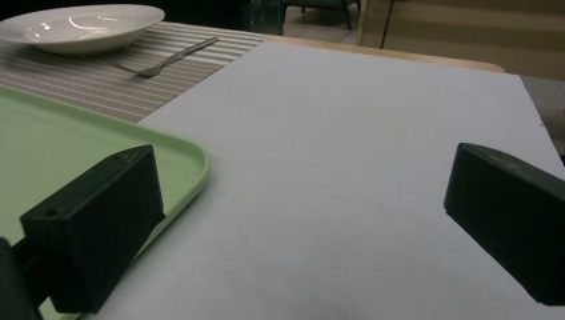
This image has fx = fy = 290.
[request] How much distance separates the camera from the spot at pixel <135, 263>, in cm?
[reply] about 15.0 centimeters
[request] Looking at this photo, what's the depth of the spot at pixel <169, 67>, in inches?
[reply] about 14.3 inches
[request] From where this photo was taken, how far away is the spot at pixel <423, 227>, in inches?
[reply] about 6.5 inches
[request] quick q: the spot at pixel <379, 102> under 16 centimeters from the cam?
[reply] no
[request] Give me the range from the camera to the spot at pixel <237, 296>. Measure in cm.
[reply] about 13.6 centimeters
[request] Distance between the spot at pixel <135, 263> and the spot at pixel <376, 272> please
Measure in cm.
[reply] about 12.4 centimeters
